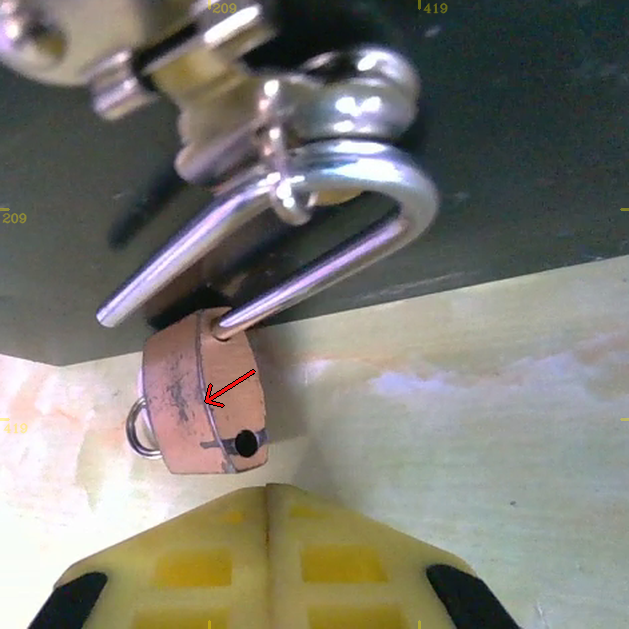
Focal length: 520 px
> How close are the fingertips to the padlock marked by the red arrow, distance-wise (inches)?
Approximately 0.9 inches.
